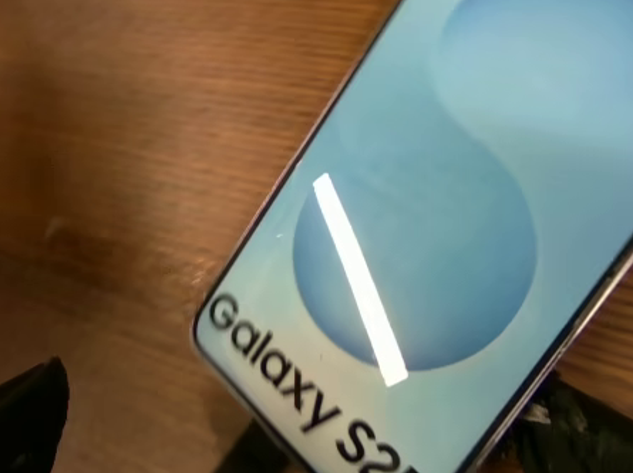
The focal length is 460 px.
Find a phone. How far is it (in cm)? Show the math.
Position in the image: (495, 168)
Edges: (340, 90), (618, 279)
Apparent size = sqrt((618 - 340)^2 + (279 - 90)^2) = 336 px
Physical size: about 7.1 cm
Depth = focal length * physical size / apparent size = 460 * 7.1 / 336 = 9.7 cm
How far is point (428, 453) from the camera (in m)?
0.095
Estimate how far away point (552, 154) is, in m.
0.095
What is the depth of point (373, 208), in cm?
10.6
